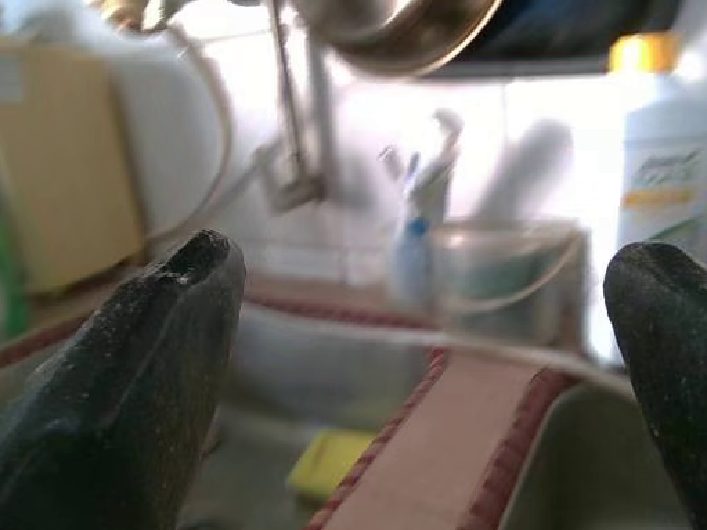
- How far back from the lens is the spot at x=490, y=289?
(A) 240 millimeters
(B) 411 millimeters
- (B)
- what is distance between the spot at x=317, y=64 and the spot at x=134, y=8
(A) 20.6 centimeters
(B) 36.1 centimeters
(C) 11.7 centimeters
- (A)
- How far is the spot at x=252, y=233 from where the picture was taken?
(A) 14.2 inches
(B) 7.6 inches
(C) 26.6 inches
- (C)
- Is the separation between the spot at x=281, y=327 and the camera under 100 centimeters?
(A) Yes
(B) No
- (A)
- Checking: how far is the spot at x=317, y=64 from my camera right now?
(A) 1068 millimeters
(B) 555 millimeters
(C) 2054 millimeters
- (B)
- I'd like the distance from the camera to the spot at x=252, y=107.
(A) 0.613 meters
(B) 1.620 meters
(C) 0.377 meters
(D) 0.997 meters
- (A)
